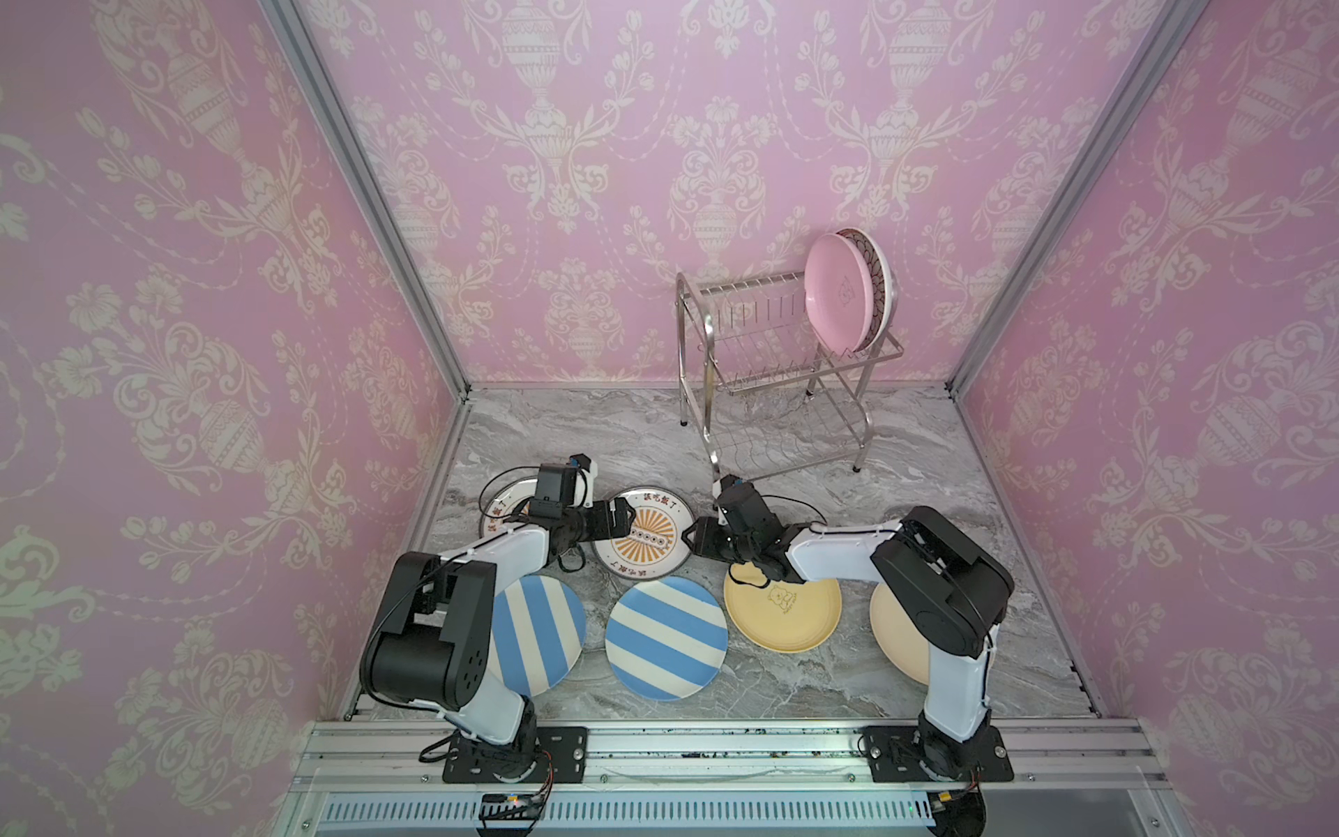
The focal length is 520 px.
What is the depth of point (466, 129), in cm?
83.6
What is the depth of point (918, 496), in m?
1.04
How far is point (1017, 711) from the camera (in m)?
0.79
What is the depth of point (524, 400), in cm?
122.1
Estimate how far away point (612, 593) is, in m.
0.92
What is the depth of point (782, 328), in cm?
95.0
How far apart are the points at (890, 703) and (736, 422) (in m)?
0.61
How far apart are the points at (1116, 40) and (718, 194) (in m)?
0.60
